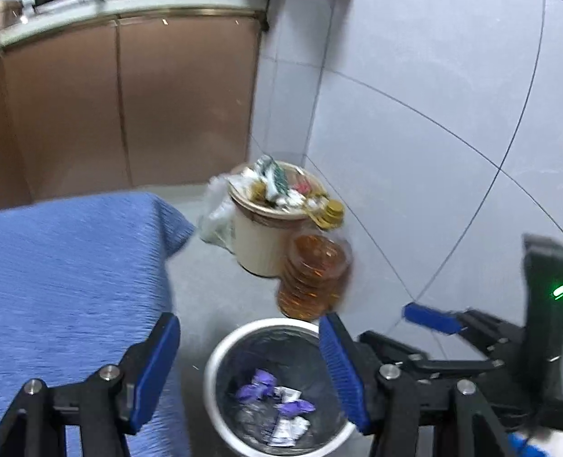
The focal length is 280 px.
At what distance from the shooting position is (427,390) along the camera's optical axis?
0.068m

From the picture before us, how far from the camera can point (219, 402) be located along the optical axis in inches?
14.30

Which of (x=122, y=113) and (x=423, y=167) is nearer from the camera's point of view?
(x=423, y=167)

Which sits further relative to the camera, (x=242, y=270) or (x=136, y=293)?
(x=242, y=270)

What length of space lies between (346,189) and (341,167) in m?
0.060

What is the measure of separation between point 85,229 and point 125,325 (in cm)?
15.2

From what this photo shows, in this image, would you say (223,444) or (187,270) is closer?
(223,444)

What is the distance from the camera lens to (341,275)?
674 mm

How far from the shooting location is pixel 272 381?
50.1 centimetres

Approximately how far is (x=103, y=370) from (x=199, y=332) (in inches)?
26.80

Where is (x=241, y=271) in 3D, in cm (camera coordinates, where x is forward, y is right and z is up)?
(87.3, -12.8, -13.8)

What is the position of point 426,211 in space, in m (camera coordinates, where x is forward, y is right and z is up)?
(0.460, 0.266, 0.033)

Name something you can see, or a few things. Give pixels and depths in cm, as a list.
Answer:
- tiled wall (435, 120): 40.6 cm
- amber bottle (312, 274): 64.8 cm
- blue tablecloth (49, 265): 22.0 cm
- cream pot (258, 238): 75.1 cm

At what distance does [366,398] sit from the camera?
0.067m

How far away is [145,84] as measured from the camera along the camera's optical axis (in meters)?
0.740

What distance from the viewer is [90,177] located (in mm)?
865

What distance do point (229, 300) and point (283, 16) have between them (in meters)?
0.821

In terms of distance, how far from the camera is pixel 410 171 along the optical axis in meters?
0.489
